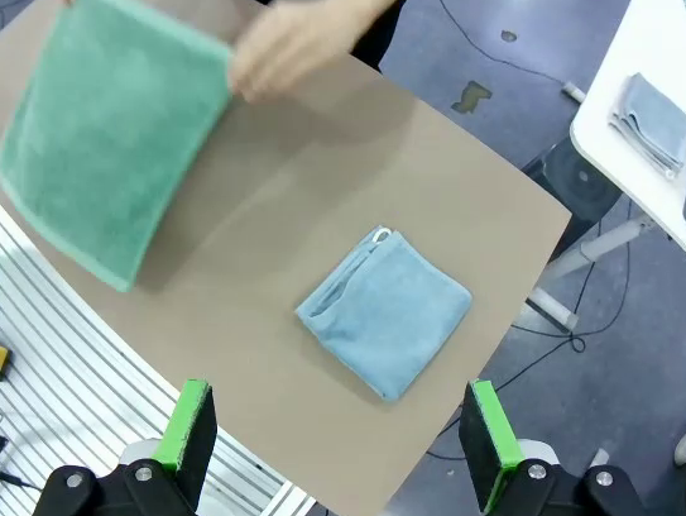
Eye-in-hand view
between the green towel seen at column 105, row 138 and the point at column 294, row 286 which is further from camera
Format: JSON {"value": "point at column 294, row 286"}
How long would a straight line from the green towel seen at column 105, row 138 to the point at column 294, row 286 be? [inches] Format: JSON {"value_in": 12.9}
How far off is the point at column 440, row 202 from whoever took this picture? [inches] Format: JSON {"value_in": 27.2}
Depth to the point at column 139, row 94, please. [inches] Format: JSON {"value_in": 19.9}
